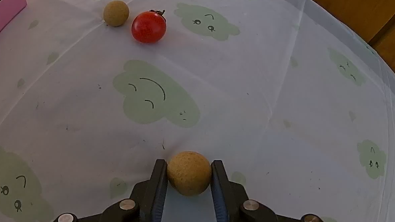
Q: how wide the small tan round fruit at (188, 173) is? Measure in centimeters.
A: approximately 2.4 centimeters
Q: Which lies at a shorter distance from the camera: the red tomato at (148, 26) or the small tan round fruit at (188, 173)?
A: the small tan round fruit
